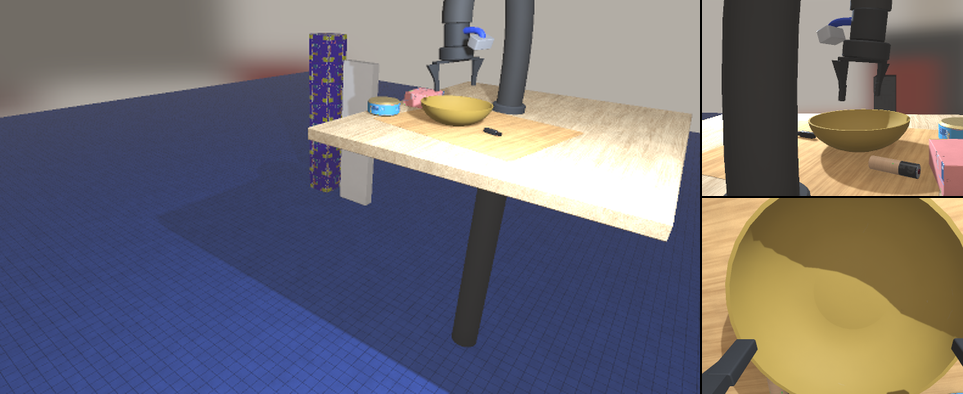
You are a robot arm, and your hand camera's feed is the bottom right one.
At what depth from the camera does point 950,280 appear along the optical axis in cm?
14.5

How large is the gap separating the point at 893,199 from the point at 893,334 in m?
0.115

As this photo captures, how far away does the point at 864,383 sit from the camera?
0.184 metres

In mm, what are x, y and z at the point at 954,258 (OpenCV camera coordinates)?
(83, -25, 133)

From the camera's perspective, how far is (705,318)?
0.222 m

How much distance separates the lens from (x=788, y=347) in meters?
0.191

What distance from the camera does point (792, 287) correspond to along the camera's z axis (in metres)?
0.189

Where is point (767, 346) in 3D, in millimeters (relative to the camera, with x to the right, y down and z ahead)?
(-54, 43, 181)

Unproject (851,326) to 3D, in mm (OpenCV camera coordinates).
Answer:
(18, 29, 197)

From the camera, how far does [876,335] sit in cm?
19.4

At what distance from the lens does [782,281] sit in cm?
18.3

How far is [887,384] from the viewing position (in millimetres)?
176

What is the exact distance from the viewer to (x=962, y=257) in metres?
0.125
